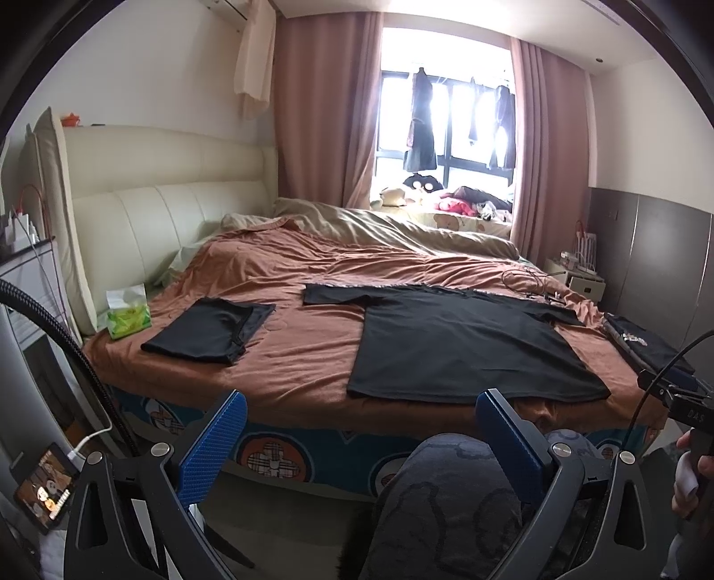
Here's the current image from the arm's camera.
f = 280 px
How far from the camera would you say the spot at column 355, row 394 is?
around 16.5 inches
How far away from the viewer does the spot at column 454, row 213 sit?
around 80.8 inches
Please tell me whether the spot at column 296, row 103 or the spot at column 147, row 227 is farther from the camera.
the spot at column 296, row 103
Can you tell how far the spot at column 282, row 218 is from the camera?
around 52.5 inches
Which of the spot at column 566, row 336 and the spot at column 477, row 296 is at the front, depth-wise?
the spot at column 566, row 336
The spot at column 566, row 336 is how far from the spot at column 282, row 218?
around 53.0 inches
